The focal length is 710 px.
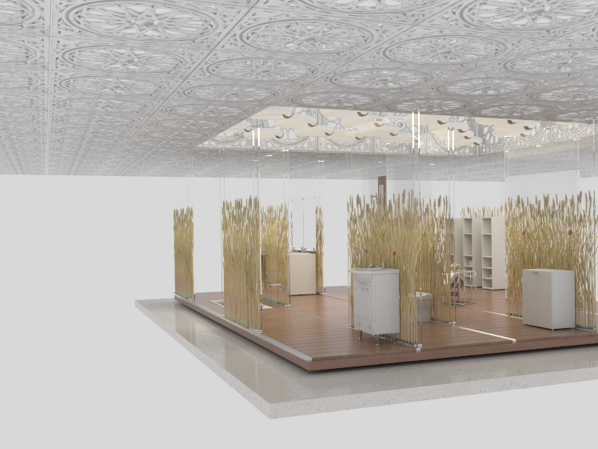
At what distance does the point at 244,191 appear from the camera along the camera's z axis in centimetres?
929

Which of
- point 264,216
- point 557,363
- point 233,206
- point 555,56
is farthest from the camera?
point 264,216

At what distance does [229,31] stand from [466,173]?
11.0 m

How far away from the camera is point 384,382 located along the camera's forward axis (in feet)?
22.0

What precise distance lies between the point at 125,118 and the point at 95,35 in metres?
4.11

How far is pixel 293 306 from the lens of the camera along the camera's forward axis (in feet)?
38.7

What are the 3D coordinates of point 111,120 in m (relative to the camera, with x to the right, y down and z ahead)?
(-2.52, -1.40, 9.74)

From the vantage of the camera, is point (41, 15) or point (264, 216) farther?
point (264, 216)

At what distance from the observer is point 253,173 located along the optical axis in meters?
8.88

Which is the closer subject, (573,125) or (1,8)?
(1,8)

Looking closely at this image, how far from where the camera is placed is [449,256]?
9.22 meters

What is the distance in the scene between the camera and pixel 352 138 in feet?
29.8

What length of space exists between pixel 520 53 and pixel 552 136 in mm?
3425

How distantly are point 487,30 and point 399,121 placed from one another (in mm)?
2548

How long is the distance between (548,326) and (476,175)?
6.94m

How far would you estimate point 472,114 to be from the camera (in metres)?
9.39

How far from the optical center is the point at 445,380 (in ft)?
22.0

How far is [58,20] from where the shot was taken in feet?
16.9

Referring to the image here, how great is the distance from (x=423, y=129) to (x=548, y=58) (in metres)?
8.65

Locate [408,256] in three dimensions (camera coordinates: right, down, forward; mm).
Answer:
(1190, 349, 7673)

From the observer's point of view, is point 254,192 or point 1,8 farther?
point 254,192

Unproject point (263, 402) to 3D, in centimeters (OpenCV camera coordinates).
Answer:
(-31, 155, 617)

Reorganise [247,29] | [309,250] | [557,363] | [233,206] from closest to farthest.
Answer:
[247,29] → [557,363] → [233,206] → [309,250]
